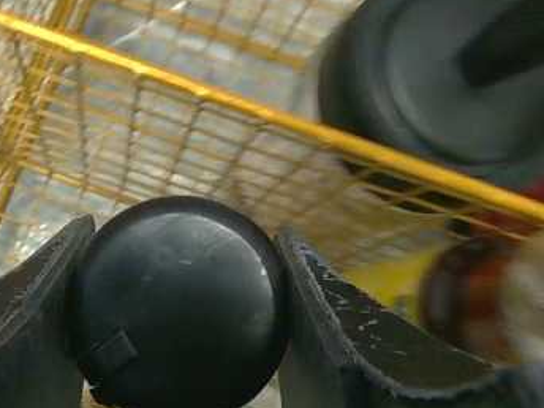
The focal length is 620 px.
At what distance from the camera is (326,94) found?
0.514ft

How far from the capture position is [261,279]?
0.112 metres

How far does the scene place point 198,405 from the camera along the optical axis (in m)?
0.107

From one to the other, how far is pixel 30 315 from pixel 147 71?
0.171ft

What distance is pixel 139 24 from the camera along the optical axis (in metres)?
0.285

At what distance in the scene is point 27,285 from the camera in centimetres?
10.0

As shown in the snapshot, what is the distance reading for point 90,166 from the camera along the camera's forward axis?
0.871 ft

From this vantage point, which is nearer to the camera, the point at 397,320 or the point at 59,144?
the point at 397,320

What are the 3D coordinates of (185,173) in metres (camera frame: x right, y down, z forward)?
(-0.039, -0.014, 0.275)

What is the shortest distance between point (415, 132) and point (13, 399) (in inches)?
4.00

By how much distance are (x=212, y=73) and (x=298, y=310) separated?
0.201 m

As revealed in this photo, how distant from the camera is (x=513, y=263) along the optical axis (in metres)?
0.124

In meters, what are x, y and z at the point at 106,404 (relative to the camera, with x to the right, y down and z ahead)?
(-0.029, 0.035, 0.107)

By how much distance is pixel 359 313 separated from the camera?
9.4cm

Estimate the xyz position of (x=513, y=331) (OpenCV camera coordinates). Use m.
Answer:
(0.044, 0.023, 0.121)

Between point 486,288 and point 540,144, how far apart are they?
0.045 m

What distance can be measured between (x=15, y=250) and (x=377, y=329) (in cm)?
20.3

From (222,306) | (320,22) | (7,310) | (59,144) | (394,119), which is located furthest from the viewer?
(320,22)

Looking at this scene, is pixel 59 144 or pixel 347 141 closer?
pixel 347 141

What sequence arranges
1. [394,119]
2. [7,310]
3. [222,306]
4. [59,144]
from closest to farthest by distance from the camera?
[7,310], [222,306], [394,119], [59,144]

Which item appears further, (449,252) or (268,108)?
(449,252)

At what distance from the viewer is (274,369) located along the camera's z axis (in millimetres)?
113
